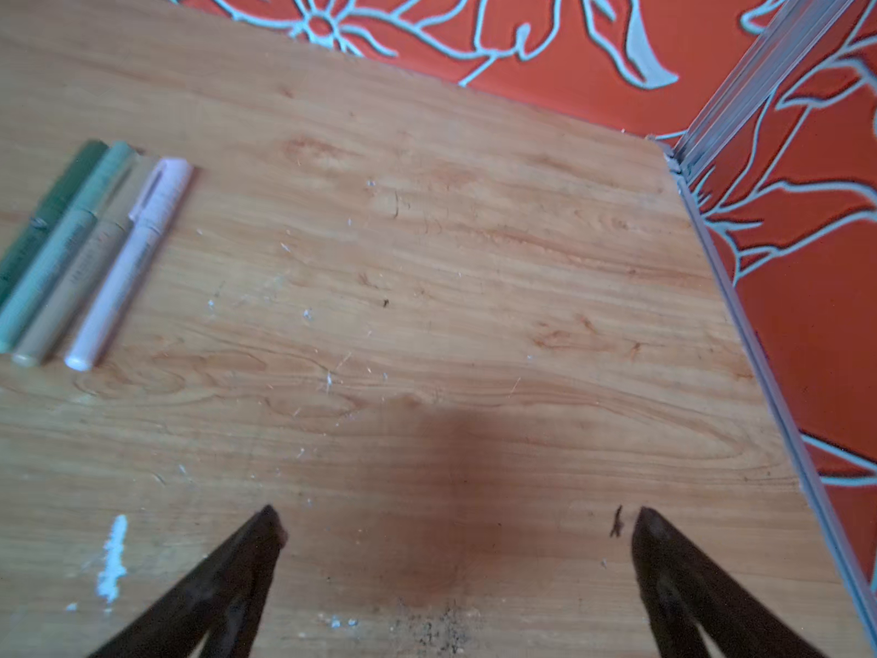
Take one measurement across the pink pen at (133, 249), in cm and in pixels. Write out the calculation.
Actual span ~ 13.5 cm
Edge pixels: (76, 369), (177, 158)
Apparent span = sqrt((177 - 76)**2 + (369 - 158)**2) = 234 px
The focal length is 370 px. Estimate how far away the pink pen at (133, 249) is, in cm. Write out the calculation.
Distance from the camera = focal length * actual span / apparent span = 370 * 13.5 / 234 = 21.3 cm
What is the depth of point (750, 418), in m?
0.26
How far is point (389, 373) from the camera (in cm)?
21.4
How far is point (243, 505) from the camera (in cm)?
16.5
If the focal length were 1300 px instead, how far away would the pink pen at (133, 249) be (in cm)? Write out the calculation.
Distance from the camera = focal length * actual span / apparent span = 1300 * 13.5 / 234 = 75.0 cm
